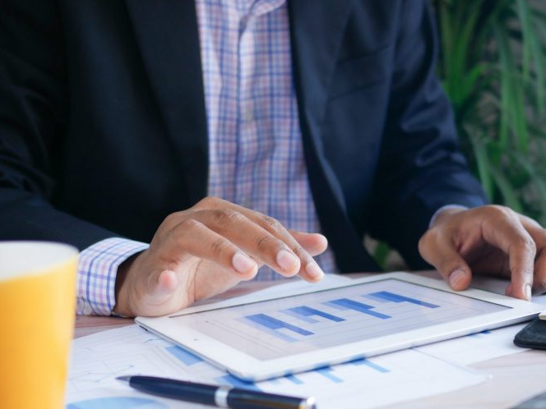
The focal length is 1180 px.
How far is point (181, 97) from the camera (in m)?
1.206
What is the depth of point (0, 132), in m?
1.160
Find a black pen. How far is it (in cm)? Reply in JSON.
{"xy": [224, 397], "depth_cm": 69.2}
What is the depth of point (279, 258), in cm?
84.4
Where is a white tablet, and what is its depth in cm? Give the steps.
Location: (334, 323)
Opposite edges: (138, 323), (539, 306)
Apparent size = sqrt((539 - 138)**2 + (323 - 306)**2) = 401 px
True size ~ 29.1 cm
Depth = focal length * true size / apparent size = 1180 * 29.1 / 401 = 85.6 cm
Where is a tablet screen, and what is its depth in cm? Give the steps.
Location: (332, 316)
Opposite edges: (176, 321), (506, 306)
Apparent size = sqrt((506 - 176)**2 + (321 - 306)**2) = 330 px
True size ~ 24.5 cm
Depth = focal length * true size / apparent size = 1180 * 24.5 / 330 = 87.6 cm
